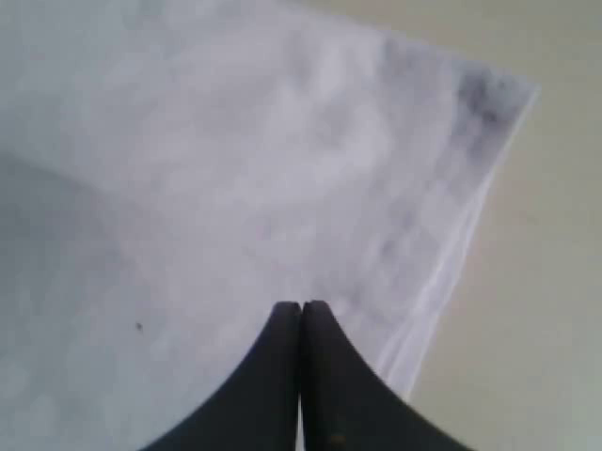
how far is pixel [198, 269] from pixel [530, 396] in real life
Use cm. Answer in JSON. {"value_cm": 13.3}
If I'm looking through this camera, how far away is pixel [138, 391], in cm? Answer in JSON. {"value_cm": 17.2}
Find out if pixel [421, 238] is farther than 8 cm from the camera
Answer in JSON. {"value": true}
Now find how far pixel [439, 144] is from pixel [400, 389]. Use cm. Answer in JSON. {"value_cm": 9.8}
